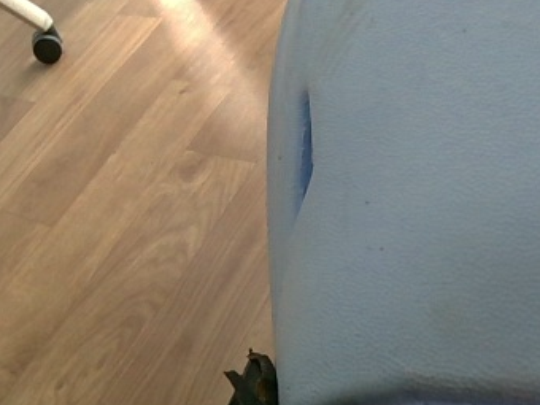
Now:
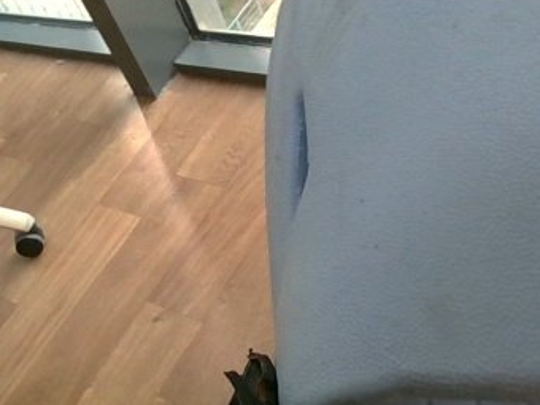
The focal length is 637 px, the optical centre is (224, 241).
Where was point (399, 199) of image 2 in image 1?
moved
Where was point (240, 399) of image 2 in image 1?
on the gripper
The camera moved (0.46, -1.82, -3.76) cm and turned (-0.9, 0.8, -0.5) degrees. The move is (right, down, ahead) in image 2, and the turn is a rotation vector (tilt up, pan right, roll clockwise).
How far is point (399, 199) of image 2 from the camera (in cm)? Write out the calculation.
Match in image 1: it moved, so can't triangulate
Depth ≈ 7.0 cm
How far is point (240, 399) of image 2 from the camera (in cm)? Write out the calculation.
Match in image 1: it moves with the camera, so can't triangulate
Depth ≈ 7.6 cm
